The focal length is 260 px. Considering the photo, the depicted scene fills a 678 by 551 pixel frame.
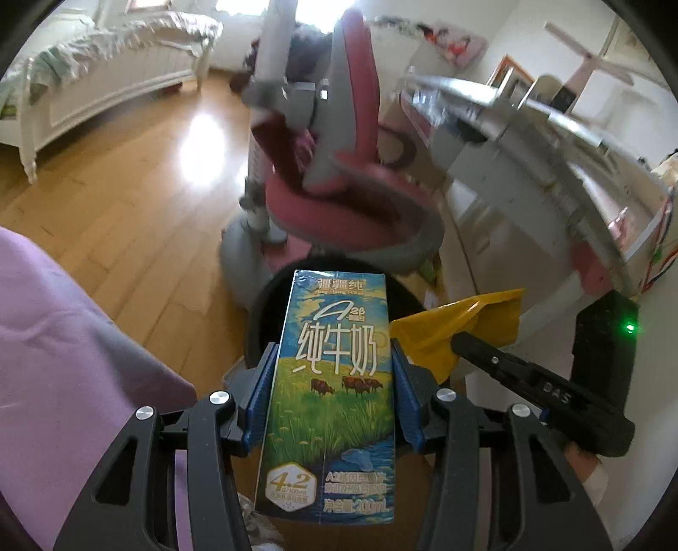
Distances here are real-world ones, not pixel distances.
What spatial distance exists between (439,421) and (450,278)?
3.161ft

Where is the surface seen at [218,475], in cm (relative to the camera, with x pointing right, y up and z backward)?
(-2.6, -4.4, -4.4)

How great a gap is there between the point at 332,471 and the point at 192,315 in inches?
29.43

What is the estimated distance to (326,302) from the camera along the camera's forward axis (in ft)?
0.389

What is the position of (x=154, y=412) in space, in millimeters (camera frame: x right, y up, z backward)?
(-56, -41, -61)

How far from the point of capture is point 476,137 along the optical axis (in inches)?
11.44

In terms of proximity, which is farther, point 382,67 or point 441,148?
point 382,67

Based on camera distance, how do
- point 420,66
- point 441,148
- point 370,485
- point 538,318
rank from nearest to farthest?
point 370,485 < point 441,148 < point 538,318 < point 420,66

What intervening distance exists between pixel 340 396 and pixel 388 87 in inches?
86.00

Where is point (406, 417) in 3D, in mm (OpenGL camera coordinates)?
(25, -45, -77)

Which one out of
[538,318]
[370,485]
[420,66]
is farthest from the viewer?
[420,66]

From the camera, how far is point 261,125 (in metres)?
0.419

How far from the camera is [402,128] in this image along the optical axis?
0.775m

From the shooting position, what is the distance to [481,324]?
7.98 inches

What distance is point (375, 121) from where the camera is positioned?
1.174 ft

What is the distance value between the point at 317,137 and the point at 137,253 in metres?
0.719

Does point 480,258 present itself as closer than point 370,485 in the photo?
No

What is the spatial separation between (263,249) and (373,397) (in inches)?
29.07

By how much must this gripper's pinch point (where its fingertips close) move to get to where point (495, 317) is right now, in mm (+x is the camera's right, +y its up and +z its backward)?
(146, 4, -70)

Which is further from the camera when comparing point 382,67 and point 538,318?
point 382,67

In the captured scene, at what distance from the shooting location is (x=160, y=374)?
0.808ft

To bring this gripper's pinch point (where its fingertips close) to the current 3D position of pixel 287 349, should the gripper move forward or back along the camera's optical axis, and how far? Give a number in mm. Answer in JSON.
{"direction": "back", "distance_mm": 28}

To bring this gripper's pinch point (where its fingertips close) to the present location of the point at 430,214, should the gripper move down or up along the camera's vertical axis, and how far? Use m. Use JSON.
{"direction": "up", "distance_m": 0.142}

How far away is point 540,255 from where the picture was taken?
2.178 ft

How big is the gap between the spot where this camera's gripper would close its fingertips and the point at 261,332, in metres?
0.160

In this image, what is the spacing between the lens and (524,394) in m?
0.134

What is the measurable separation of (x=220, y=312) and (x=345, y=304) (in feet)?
2.339
